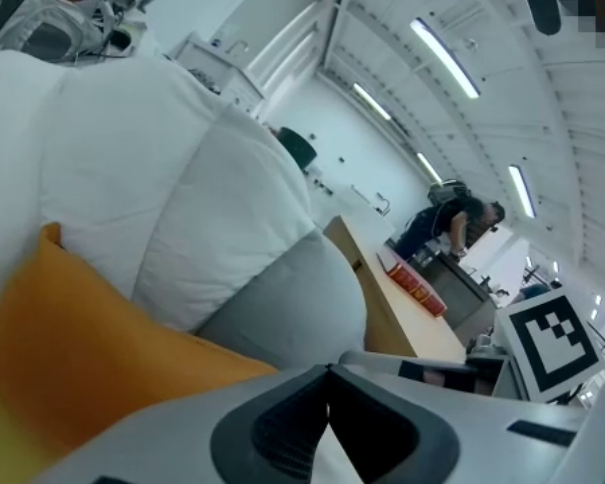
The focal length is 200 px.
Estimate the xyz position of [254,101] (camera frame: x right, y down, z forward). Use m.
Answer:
(-0.505, -1.419, 1.857)

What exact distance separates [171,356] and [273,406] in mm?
157

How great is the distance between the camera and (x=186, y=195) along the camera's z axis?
0.867ft

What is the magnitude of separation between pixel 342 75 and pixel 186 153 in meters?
5.813

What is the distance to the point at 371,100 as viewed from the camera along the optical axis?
13.975 feet

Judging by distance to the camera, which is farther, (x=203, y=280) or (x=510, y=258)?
(x=510, y=258)

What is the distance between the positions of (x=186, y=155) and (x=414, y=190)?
5.747 meters

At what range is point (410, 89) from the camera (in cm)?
320.8

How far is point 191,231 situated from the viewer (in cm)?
26.5

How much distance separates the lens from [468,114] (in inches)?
98.27

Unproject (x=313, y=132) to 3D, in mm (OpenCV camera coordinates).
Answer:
(247, -2851, 4980)

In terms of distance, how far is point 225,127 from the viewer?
296 millimetres

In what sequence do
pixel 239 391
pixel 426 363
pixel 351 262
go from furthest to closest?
pixel 351 262
pixel 426 363
pixel 239 391

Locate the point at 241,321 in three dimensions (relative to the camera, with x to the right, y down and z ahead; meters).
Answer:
(-0.096, 0.121, 0.295)

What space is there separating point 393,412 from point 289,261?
0.295 m

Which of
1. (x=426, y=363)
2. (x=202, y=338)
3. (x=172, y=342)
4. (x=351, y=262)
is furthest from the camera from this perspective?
(x=351, y=262)

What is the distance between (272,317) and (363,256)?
1.134ft

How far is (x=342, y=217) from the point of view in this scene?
2.807 feet

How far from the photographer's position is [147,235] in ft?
0.815

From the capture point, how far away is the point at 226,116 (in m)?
0.296

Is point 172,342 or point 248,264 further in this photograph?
point 248,264

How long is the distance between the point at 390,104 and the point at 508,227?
4005mm

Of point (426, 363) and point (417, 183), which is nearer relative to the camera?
point (426, 363)
